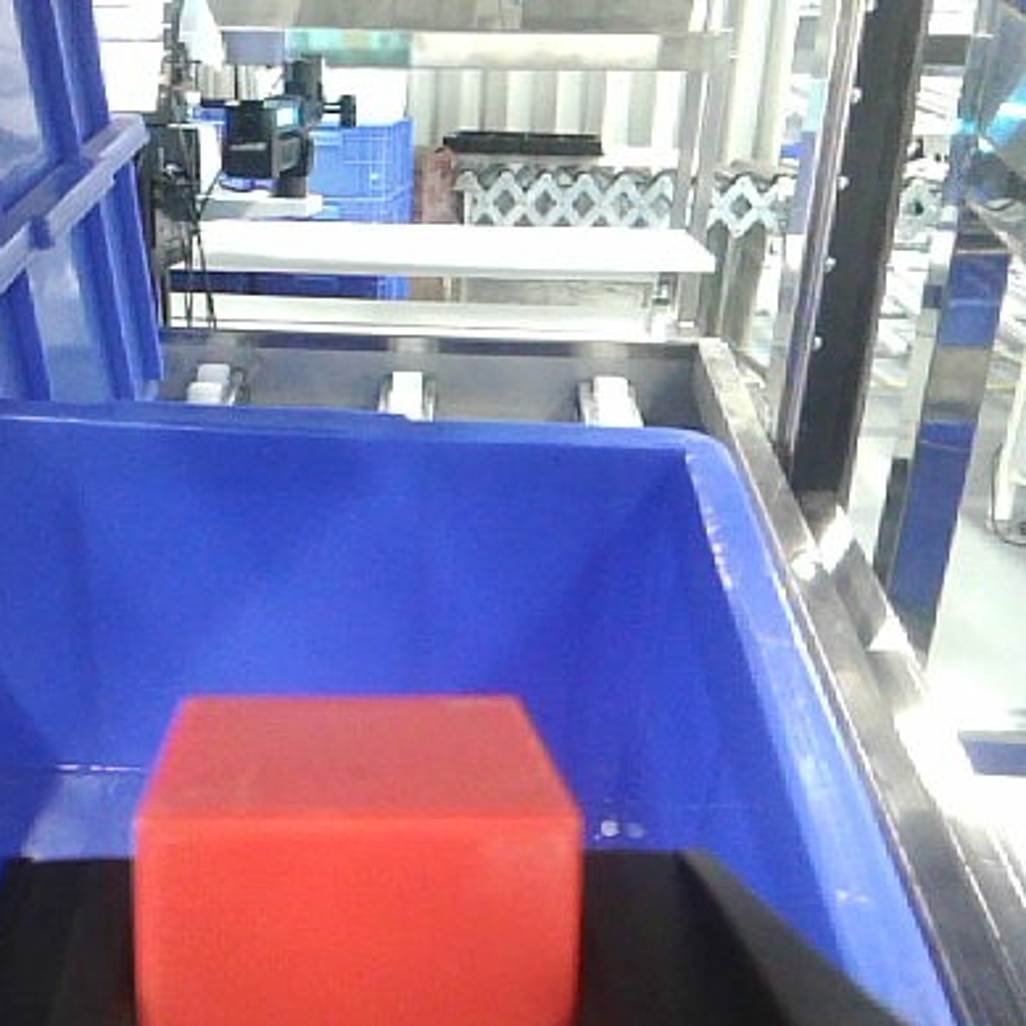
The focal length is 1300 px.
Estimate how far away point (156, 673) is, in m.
0.54
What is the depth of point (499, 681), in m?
0.53
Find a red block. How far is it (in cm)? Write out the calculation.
Pixel: (360, 863)
Edge pixels: (138, 957), (576, 957)
Span in pixels = 576 - 138 = 438 px
Real span ≈ 3.4 cm
Depth = focal length * real span / span in pixels = 1300 * 3.4 / 438 = 10.1 cm
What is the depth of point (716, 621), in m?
0.40
